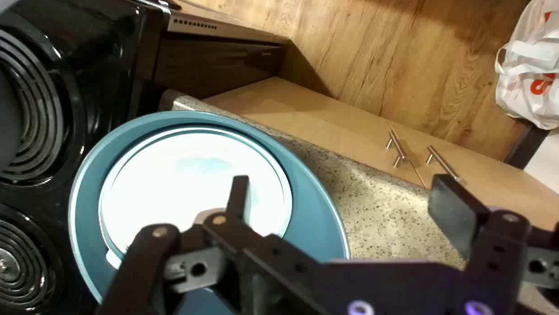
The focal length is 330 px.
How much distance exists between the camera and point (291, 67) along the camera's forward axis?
95.8 centimetres

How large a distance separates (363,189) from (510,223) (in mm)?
287

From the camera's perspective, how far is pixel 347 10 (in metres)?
0.884

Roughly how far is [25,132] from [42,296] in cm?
26.9

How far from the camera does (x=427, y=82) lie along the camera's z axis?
89.8cm

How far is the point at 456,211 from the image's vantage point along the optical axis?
0.448 ft

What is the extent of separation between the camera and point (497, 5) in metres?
0.815

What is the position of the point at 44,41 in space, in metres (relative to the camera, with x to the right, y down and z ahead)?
(-0.251, -0.124, 0.356)

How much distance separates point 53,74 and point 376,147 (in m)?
0.455

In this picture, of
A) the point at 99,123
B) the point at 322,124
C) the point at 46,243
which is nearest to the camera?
the point at 99,123

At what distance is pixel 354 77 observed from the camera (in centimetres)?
93.1

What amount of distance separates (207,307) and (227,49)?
379 mm

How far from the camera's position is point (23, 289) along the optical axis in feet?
1.643

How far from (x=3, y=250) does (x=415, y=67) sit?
0.943 meters

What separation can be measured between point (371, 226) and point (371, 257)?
0.042m

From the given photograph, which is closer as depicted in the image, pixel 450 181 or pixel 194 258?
pixel 194 258

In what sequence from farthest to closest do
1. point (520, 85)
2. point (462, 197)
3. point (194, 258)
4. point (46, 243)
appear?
point (520, 85) > point (46, 243) > point (462, 197) > point (194, 258)

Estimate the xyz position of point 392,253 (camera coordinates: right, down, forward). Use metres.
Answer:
(0.139, 0.119, 0.413)

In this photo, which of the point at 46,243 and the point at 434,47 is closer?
the point at 46,243

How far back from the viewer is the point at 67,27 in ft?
1.146

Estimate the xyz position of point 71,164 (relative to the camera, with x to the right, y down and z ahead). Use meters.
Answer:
(-0.250, 0.009, 0.402)

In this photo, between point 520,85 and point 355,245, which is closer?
point 355,245

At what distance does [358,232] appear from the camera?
0.414 m
